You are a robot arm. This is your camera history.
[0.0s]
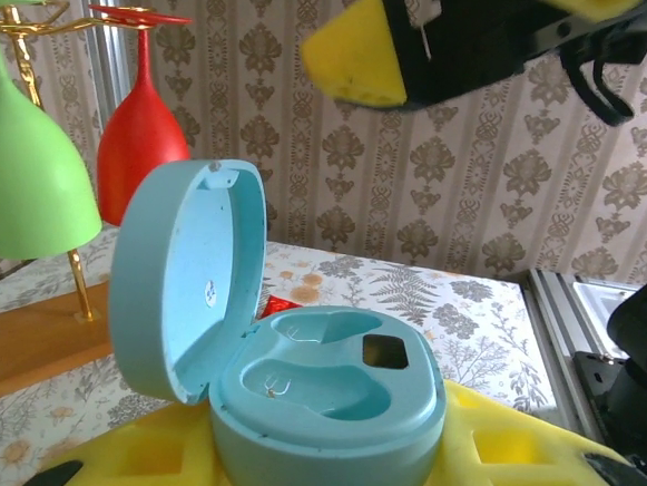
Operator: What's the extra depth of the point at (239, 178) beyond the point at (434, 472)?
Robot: ~2.3 centimetres
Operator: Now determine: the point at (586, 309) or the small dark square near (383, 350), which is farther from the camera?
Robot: the point at (586, 309)
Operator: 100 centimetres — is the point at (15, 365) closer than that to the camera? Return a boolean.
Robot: true
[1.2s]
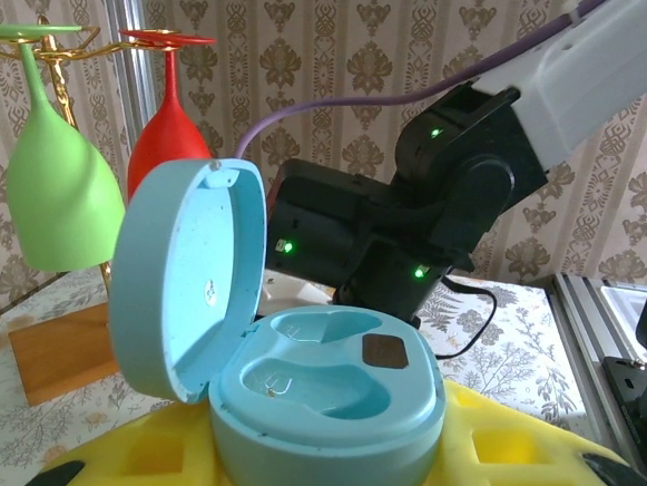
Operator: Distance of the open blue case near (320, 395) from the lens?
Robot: ~7.1 centimetres
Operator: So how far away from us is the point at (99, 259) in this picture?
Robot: ~34.2 centimetres
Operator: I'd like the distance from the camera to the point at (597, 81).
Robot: ~23.6 centimetres
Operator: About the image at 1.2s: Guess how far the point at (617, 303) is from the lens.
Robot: ~62.0 centimetres
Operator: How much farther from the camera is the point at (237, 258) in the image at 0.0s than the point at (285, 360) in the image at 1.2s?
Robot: 2.4 centimetres
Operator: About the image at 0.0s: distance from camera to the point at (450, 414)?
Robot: ~7.0 centimetres
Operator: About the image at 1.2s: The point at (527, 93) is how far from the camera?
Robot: ~23.0 centimetres
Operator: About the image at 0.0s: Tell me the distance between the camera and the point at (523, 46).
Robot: ~19.9 centimetres
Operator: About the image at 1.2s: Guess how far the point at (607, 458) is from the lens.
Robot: ~6.0 centimetres
